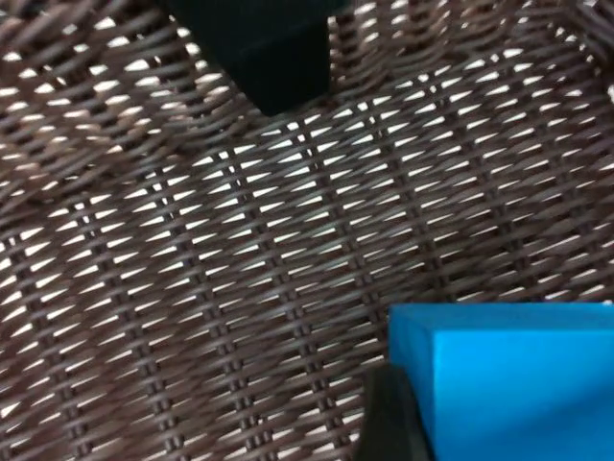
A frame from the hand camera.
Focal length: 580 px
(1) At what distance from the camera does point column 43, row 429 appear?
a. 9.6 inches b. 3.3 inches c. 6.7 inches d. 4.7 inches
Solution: c. 6.7 inches
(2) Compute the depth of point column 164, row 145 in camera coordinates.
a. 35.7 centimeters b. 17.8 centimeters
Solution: b. 17.8 centimeters
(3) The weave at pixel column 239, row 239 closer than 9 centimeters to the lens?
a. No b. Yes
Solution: a. No
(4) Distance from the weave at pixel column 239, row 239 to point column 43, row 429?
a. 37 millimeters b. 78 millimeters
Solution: b. 78 millimeters
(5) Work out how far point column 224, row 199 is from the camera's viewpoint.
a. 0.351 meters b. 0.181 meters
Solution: b. 0.181 meters
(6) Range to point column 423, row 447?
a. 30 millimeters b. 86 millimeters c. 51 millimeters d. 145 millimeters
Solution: b. 86 millimeters
